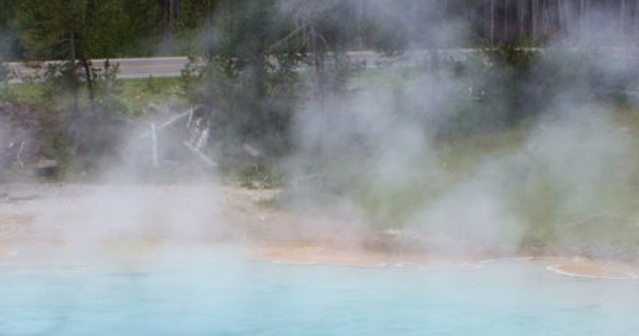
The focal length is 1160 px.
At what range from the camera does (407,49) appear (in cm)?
2588

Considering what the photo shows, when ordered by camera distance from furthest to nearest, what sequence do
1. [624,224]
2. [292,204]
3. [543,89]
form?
1. [543,89]
2. [292,204]
3. [624,224]

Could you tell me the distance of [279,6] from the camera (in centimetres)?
2389

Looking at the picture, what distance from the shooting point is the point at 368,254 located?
16.9 meters

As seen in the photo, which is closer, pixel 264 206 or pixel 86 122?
pixel 264 206

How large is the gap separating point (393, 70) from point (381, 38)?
0.78m

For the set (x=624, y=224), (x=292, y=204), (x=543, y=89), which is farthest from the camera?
(x=543, y=89)

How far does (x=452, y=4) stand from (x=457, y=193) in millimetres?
8707

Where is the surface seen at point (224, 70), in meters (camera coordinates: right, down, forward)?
(-2.00, -2.06, 24.42)

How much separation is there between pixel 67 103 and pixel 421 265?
11761 mm

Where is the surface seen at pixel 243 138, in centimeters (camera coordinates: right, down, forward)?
(-157, -62, 2408)

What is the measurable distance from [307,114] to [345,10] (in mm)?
2370

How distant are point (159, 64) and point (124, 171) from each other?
773 centimetres

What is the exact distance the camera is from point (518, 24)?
44600 millimetres

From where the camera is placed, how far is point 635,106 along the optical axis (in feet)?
78.6

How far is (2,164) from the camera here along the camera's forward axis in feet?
79.6

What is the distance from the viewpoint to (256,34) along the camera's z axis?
79.3 feet

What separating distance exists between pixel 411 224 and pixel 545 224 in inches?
81.3

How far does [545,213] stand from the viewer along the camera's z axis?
17.9 m

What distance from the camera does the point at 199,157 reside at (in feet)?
78.8

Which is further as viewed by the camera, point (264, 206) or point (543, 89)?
point (543, 89)

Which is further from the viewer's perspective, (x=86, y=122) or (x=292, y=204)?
(x=86, y=122)

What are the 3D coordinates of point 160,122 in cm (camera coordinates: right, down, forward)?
(-350, -99, 2558)
